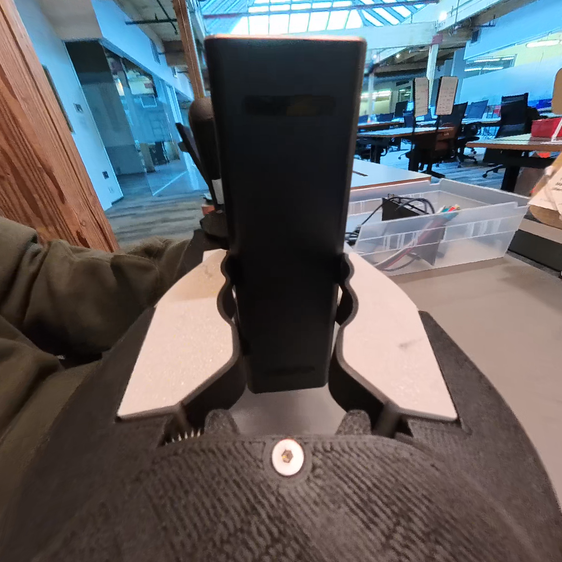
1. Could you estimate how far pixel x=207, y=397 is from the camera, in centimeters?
6.8 cm
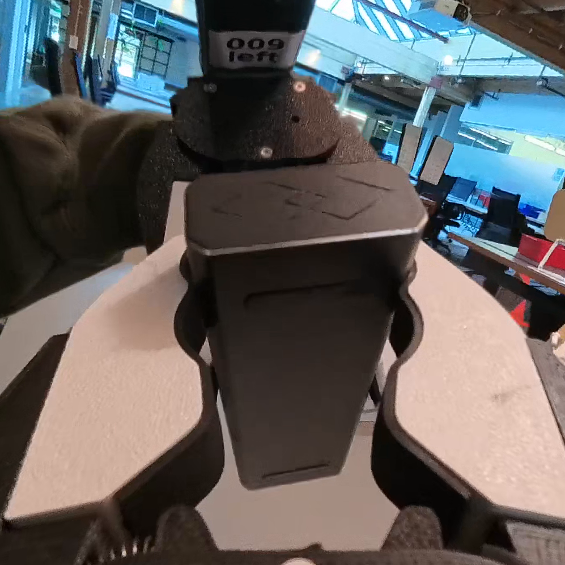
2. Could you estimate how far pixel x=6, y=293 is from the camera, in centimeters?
28.1 cm
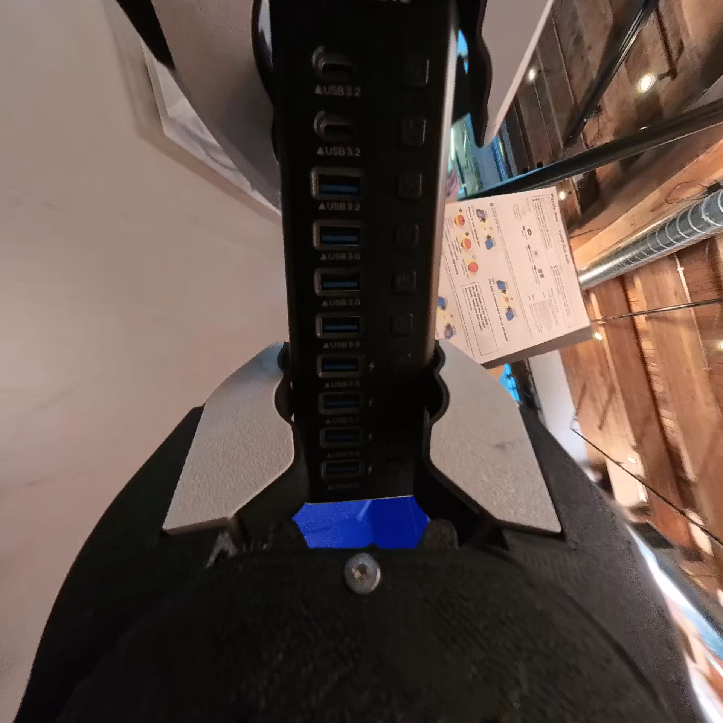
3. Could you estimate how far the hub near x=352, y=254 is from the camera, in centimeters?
9.1 cm
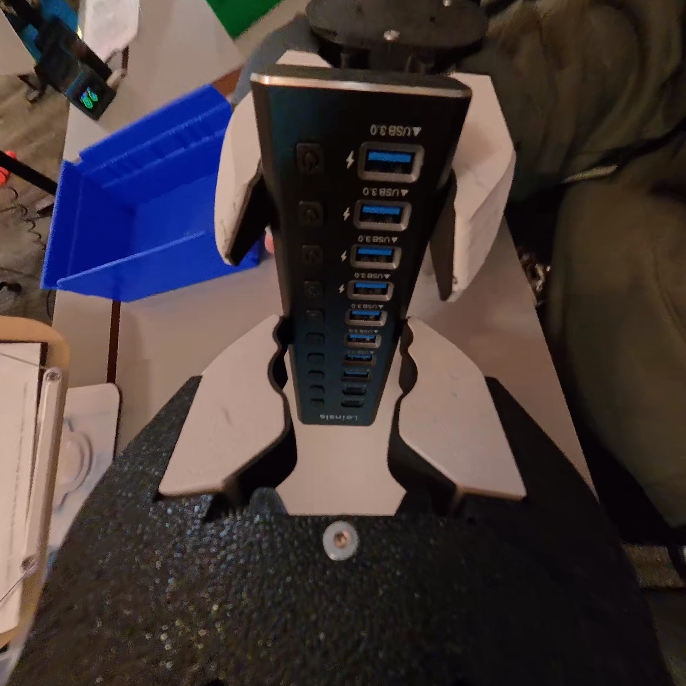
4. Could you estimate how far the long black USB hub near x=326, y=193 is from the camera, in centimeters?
8.2 cm
